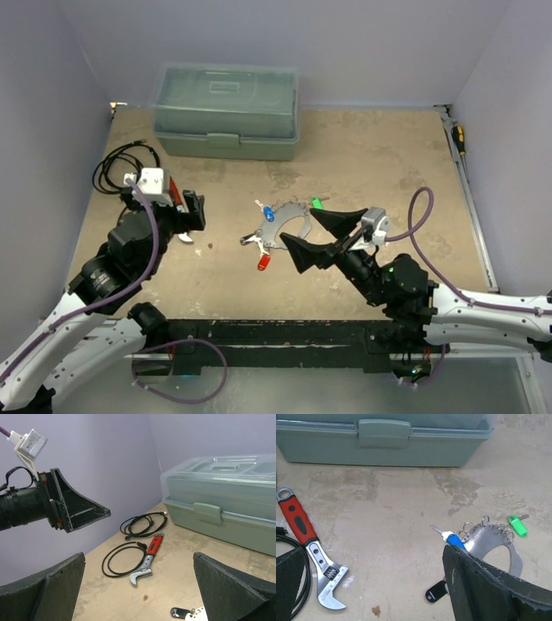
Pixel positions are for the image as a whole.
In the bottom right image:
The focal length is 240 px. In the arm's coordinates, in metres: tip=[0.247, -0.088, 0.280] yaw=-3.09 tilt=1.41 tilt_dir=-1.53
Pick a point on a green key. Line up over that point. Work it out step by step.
Green key: at (517, 524)
Spot straight below the gripper: (366, 619)
Gap right in the picture ≈ 0.296 m
Gap up in the picture ≈ 0.179 m
Picture right, in the arm's axes = (cos(yaw), sin(yaw)) = (cos(-3.09), sin(-3.09)) = (-0.999, -0.052)
Picture up, in the arm's axes = (-sin(yaw), cos(yaw)) = (0.052, -0.999)
Move = gap right × picture right + gap up × picture up = 0.296 × (-0.999, -0.052) + 0.179 × (0.052, -0.999) = (-0.286, -0.194) m
Target = tip + move = (0.247, -0.088) + (-0.286, -0.194) = (-0.039, -0.282) m
Length of the move = √((-0.286)² + (-0.194)²) = 0.346 m
Lined up before moving (within 0.02 m)? 0.346 ≥ 0.02, so no
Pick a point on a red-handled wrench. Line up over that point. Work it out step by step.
Red-handled wrench: at (308, 541)
Spot straight below the gripper: (366, 619)
Gap right in the picture ≈ -0.106 m
Gap up in the picture ≈ 0.120 m
Picture right, in the arm's axes = (cos(yaw), sin(yaw)) = (cos(-3.09), sin(-3.09)) = (-0.999, -0.052)
Picture up, in the arm's axes = (-sin(yaw), cos(yaw)) = (0.052, -0.999)
Move = gap right × picture right + gap up × picture up = -0.106 × (-0.999, -0.052) + 0.120 × (0.052, -0.999) = (0.112, -0.114) m
Target = tip + move = (0.247, -0.088) + (0.112, -0.114) = (0.359, -0.202) m
Length of the move = √(0.112² + (-0.114)²) = 0.160 m
Lined up before moving (within 0.02 m)? 0.160 ≥ 0.02, so no
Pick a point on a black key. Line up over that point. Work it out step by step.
Black key: at (436, 591)
Spot straight below the gripper: (366, 619)
Gap right in the picture ≈ 0.115 m
Gap up in the picture ≈ 0.043 m
Picture right, in the arm's axes = (cos(yaw), sin(yaw)) = (cos(-3.09), sin(-3.09)) = (-0.999, -0.052)
Picture up, in the arm's axes = (-sin(yaw), cos(yaw)) = (0.052, -0.999)
Move = gap right × picture right + gap up × picture up = 0.115 × (-0.999, -0.052) + 0.043 × (0.052, -0.999) = (-0.113, -0.049) m
Target = tip + move = (0.247, -0.088) + (-0.113, -0.049) = (0.134, -0.137) m
Length of the move = √((-0.113)² + (-0.049)²) = 0.123 m
Lined up before moving (within 0.02 m)? 0.123 ≥ 0.02, so no
